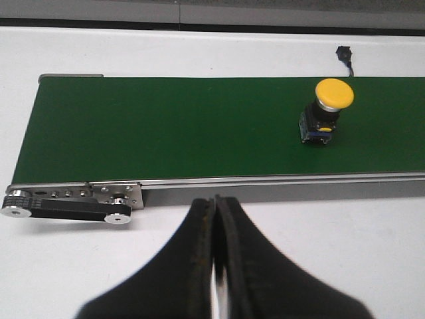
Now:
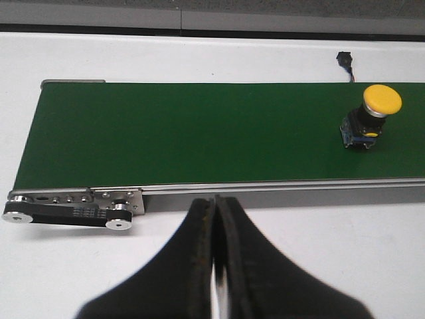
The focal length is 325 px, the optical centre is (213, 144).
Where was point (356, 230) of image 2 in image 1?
[355, 225]
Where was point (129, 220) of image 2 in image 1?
[128, 214]
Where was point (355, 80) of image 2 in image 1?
[355, 75]
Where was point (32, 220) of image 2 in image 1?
[31, 215]
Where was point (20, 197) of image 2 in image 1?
[19, 191]
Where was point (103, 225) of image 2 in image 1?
[102, 219]
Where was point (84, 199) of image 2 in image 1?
[82, 193]
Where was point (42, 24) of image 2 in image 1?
[40, 18]
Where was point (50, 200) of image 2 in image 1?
[48, 194]
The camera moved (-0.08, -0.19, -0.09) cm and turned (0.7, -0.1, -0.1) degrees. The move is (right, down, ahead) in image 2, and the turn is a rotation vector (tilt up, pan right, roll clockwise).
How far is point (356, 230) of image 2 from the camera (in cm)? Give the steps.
Match in image 1: (355, 225)
Lens distortion: small
With the camera's turn undone = (355, 225) rotated by (-0.7, 0.1, 0.1) degrees = (356, 230)
Parallax in x = 356 - 356 = 0 px, too small to triangulate
Depth by eye ~ 40.5 cm
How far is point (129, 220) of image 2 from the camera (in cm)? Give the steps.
Match in image 1: (128, 214)
Lens distortion: small
With the camera's turn undone = (128, 214) rotated by (-0.7, 0.1, 0.1) degrees = (128, 218)
Parallax in y = 218 - 220 = -2 px, too small to triangulate
Depth by eye ~ 34.8 cm
